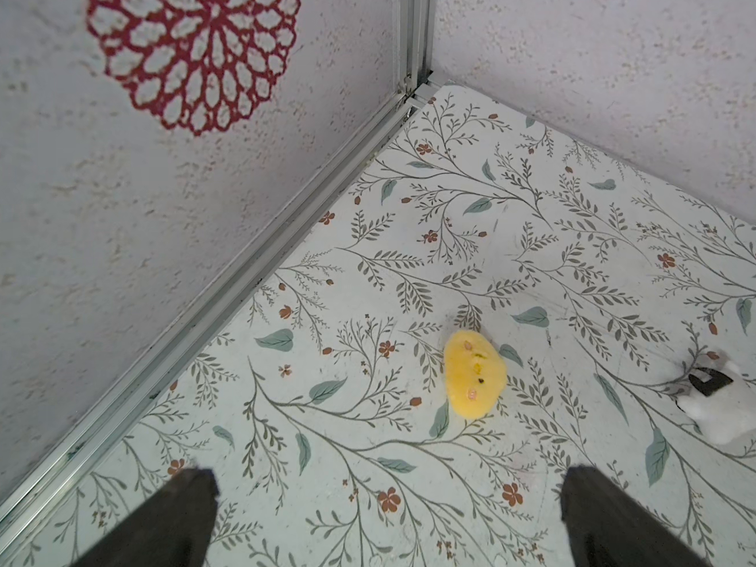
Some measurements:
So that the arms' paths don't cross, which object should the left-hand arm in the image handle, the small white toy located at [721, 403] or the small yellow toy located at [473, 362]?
the small yellow toy
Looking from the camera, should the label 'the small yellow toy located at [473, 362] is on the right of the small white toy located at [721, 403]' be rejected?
yes
